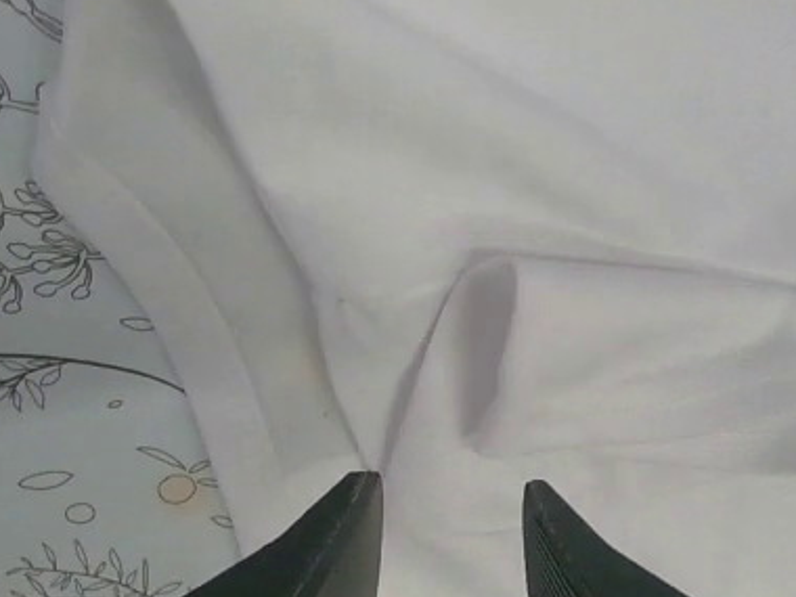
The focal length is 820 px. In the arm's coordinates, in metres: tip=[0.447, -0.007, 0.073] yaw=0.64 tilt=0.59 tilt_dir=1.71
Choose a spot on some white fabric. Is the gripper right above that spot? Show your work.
White fabric: pixel (755, 258)
Going straight down, the gripper lands at: (375, 385)
Gap right in the picture ~ 0.104 m
Gap up in the picture ~ 0.025 m
Picture right, in the arm's axes = (cos(yaw), sin(yaw)) = (cos(0.64), sin(0.64)) = (0.802, 0.597)
Picture up, in the arm's axes = (-sin(yaw), cos(yaw)) = (-0.597, 0.802)
Move = gap right * picture right + gap up * picture up = 0.104 * (0.802, 0.597) + 0.025 * (-0.597, 0.802) = (0.068, 0.082) m
Goal = tip + move = (0.447, -0.007) + (0.068, 0.082) = (0.515, 0.075) m
Distance to move = sqrt(0.068**2 + 0.082**2) = 0.107 m
Lined up (within 0.02 m)? 0.107 >= 0.02, so no
